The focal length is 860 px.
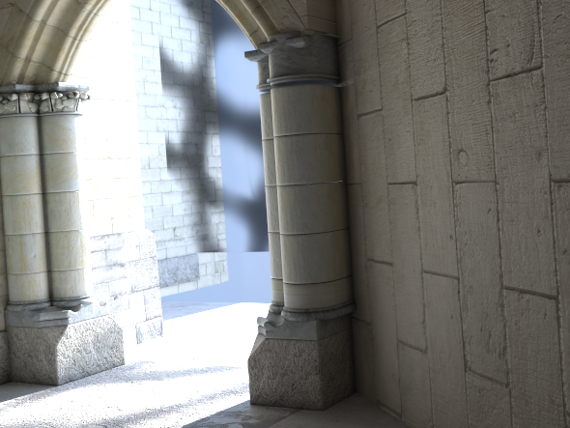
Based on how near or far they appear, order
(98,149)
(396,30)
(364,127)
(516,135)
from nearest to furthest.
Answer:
(516,135) → (396,30) → (364,127) → (98,149)

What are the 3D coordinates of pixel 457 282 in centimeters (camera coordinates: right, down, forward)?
(63, 25, 314)

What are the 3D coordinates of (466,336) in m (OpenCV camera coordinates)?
(0.65, 0.44, 3.10)

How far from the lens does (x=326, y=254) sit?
4.02 m

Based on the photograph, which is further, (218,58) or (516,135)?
(218,58)

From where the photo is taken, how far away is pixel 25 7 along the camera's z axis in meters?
4.82

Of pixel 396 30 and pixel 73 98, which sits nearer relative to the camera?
pixel 396 30

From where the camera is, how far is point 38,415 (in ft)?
13.8

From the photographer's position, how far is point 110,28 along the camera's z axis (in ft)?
19.4

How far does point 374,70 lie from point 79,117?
6.86ft

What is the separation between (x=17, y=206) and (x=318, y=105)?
6.56 ft

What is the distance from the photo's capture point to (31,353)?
16.2 feet

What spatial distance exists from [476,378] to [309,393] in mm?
1150

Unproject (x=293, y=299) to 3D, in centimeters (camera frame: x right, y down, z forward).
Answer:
(4, 40, 403)

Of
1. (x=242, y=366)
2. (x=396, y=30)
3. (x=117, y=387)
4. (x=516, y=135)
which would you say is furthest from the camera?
(x=242, y=366)

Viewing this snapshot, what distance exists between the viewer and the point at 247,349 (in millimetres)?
5590

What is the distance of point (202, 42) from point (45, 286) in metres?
2.41

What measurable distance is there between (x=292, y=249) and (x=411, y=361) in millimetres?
782

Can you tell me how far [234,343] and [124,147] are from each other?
5.16 ft

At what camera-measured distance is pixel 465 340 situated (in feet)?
10.2

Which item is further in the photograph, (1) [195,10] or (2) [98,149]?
(1) [195,10]

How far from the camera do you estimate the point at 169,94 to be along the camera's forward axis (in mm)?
6670

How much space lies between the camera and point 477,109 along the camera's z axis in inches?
114
